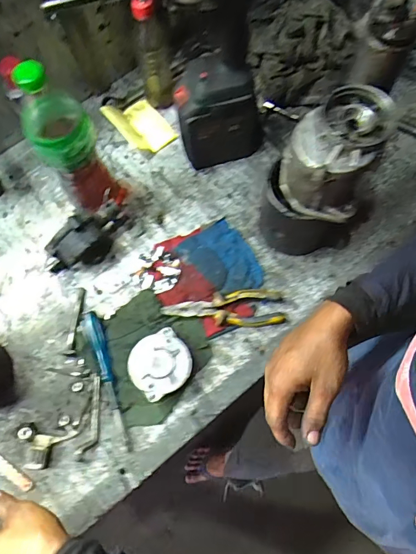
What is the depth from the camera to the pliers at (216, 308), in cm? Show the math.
Opposite edges: (162, 313), (284, 313)
True size across the line of sight ≈ 17.8 cm
Apparent size = 284 − 162 = 122 px
Focal length ≈ 410 px
Distance = focal length × true size ÷ apparent size = 410 × 17.8 ÷ 122 = 59.8 cm
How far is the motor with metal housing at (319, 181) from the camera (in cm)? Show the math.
Opposite edges: (358, 85), (288, 255)
True size across the line of sight ≈ 24.5 cm
Apparent size = √((358 − 288)² + (255 − 85)²) = 184 px
Distance = focal length × true size ÷ apparent size = 410 × 24.5 ÷ 184 = 54.6 cm
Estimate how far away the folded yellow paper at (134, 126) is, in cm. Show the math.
Opposite edges: (111, 105), (155, 153)
True size across the line of sight ≈ 11.2 cm
Apparent size = √((155 − 111)² + (153 − 105)²) = 65 px
Distance = focal length × true size ÷ apparent size = 410 × 11.2 ÷ 65 = 70.6 cm
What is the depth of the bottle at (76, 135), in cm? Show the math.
Opposite edges: (18, 63), (119, 205)
True size across the line of sight ≈ 23.6 cm
Apparent size = √((119 − 18)² + (205 − 63)²) = 174 px
Distance = focal length × true size ÷ apparent size = 410 × 23.6 ÷ 174 = 55.6 cm
